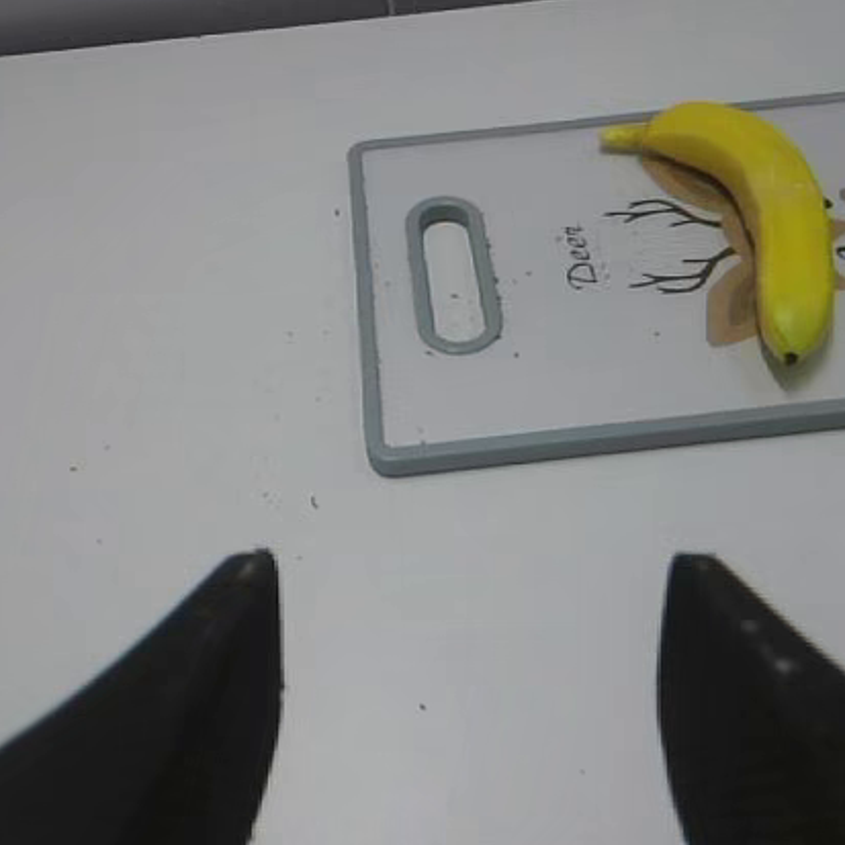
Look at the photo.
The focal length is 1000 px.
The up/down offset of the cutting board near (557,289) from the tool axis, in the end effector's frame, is 6.3 cm down.
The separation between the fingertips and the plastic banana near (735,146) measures 42.2 cm.
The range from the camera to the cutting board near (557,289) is 48.0 cm.
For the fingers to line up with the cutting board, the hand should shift 4.6 cm to the right.
